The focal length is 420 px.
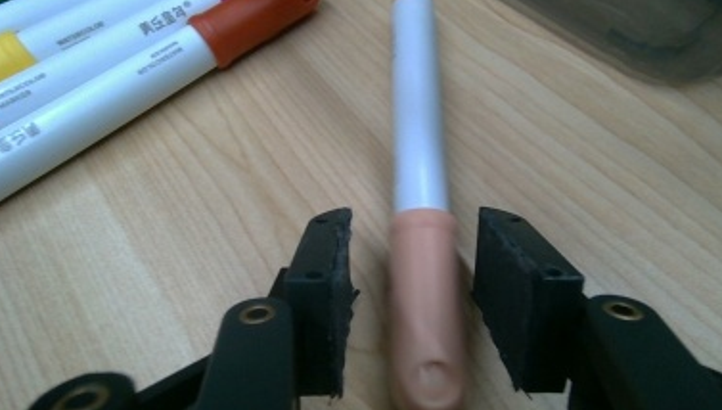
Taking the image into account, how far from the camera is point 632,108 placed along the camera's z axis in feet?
0.435

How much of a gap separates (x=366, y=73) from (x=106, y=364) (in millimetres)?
114

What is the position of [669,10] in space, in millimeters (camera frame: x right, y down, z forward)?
(115, -73, 151)

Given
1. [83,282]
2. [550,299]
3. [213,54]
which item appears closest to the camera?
[550,299]

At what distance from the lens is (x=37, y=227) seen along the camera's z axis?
123mm

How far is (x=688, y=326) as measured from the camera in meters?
0.102

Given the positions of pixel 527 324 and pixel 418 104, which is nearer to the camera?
pixel 527 324

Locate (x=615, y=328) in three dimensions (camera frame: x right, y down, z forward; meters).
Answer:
(0.038, 0.018, 0.060)

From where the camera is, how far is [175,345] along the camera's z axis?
10.6cm

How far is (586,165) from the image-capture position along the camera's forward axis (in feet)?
0.407

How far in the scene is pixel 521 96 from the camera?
0.136 meters

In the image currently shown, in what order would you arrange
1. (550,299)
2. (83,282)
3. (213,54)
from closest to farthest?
1. (550,299)
2. (83,282)
3. (213,54)

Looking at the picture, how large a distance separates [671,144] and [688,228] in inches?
1.14

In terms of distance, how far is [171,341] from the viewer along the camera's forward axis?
0.107 m

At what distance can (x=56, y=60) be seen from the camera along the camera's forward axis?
13.1 cm

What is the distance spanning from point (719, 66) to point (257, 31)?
0.158 meters

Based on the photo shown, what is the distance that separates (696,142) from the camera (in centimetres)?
12.6

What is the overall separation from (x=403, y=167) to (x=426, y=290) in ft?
0.118

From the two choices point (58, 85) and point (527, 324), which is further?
point (58, 85)

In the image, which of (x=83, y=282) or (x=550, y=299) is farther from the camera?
(x=83, y=282)

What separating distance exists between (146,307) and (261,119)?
0.213 ft

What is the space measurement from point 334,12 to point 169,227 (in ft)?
0.319

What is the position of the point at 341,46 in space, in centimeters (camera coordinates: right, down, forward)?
(-0.7, -5.6, 14.9)
